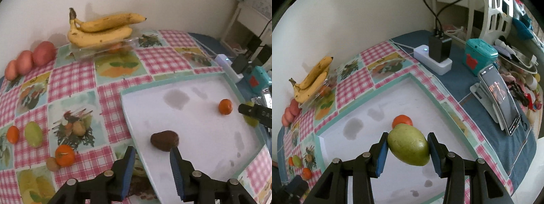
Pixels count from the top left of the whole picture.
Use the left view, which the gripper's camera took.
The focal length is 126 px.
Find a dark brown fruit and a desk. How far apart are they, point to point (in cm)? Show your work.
Dark brown fruit: at (164, 140), depth: about 19.0 cm
Desk: at (71, 79), depth: about 24.2 cm
Offset in the image plane: about 24.2 cm
Depth offset = 24.2 - 19.0 = 5.2 cm
Straight-line distance = sqrt(offset in the image plane^2 + depth offset^2) = sqrt(24.2^2 + 5.2^2) = 24.8 cm
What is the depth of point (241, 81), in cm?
36.0
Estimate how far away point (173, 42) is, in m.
0.380
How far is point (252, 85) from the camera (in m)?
0.346
